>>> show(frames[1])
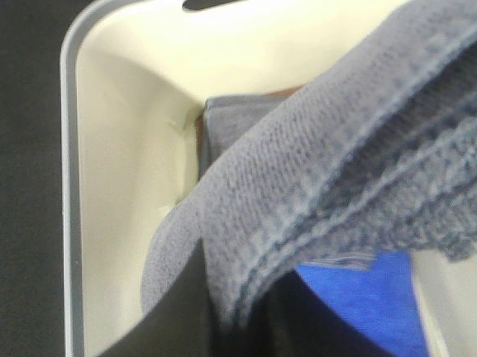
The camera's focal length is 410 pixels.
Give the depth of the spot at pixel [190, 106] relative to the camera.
45.3cm.
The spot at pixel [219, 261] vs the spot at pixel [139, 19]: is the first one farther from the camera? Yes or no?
No.
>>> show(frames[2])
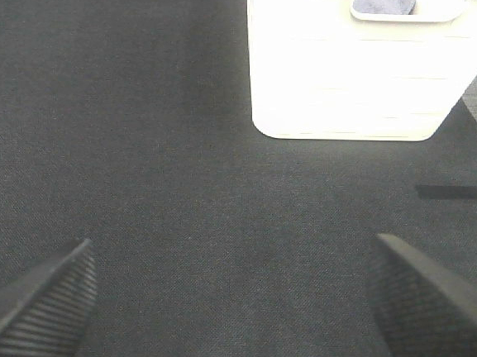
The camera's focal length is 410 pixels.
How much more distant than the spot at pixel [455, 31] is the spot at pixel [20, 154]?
9.8cm.
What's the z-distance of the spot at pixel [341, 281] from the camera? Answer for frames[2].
38.0cm.
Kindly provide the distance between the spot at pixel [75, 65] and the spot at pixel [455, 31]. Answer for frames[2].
44.6cm.
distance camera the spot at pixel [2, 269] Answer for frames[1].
46.8cm.
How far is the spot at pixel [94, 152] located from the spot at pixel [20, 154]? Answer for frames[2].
7.9cm.
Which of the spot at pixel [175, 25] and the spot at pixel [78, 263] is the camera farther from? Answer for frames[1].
The spot at pixel [175, 25].
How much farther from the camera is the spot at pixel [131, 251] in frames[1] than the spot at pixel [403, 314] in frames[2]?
21.5cm.
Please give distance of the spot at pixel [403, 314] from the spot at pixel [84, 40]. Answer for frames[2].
58.5cm.
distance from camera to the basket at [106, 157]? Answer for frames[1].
31.4cm.
